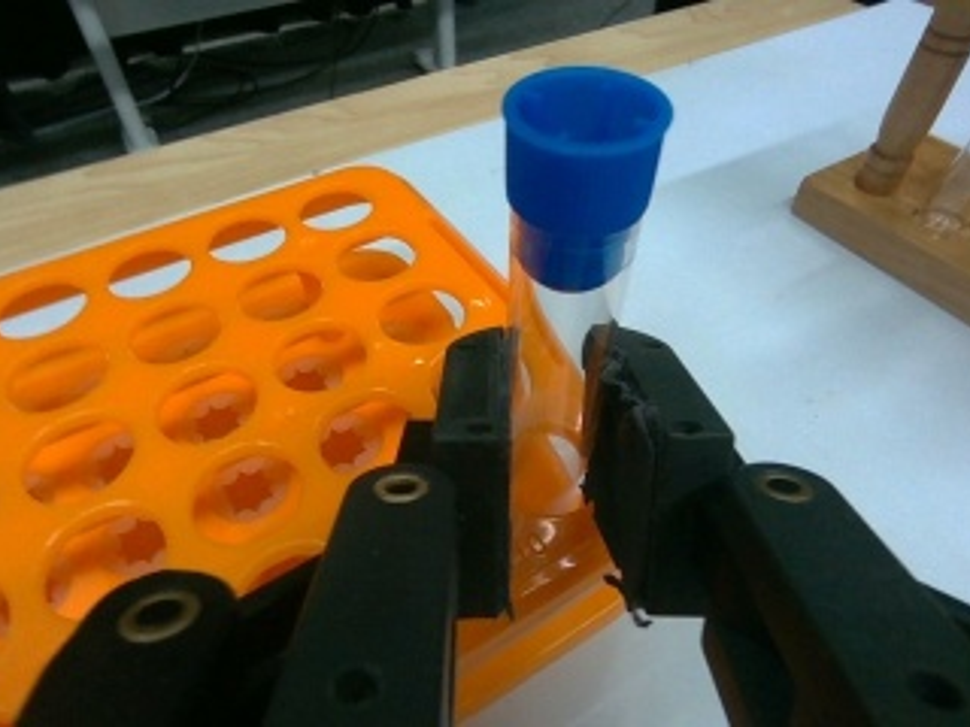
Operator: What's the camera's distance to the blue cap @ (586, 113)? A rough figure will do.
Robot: Looks like 6 cm.
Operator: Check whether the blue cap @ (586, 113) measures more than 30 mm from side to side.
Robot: no
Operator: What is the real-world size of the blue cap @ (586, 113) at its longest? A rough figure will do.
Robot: Probably 2 cm.
